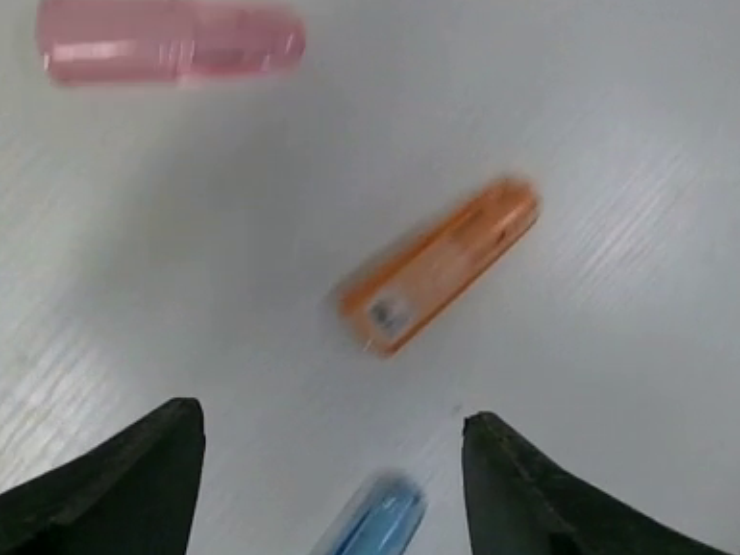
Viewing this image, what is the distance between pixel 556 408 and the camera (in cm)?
30.1

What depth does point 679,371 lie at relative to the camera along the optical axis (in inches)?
12.34

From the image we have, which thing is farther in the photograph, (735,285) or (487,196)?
(735,285)

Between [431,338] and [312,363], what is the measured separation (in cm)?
4.6

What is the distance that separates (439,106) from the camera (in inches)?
11.15

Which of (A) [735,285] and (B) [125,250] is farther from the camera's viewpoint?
(A) [735,285]

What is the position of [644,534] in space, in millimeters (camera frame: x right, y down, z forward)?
(31, 29, 83)

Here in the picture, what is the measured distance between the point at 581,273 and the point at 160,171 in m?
0.164

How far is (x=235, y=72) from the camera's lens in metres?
0.262

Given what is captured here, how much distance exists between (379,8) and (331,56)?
0.025 m

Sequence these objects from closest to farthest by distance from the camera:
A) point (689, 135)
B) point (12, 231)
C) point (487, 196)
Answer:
point (12, 231)
point (487, 196)
point (689, 135)

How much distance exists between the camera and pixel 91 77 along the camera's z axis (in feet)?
0.813

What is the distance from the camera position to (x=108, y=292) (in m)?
0.259

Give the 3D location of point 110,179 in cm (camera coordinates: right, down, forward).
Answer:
(-8.8, -3.3, 25.8)

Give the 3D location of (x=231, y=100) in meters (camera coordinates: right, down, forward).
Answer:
(-0.048, -0.061, 0.265)

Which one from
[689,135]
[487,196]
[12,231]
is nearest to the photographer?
[12,231]

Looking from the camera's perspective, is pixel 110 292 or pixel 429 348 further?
pixel 429 348

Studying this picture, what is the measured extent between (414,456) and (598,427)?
0.259ft

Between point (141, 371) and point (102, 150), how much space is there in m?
0.077

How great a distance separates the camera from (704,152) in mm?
310

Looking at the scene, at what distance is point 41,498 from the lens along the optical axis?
0.301 feet

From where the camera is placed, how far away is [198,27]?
25.3cm

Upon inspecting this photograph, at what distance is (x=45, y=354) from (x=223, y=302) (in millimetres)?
63
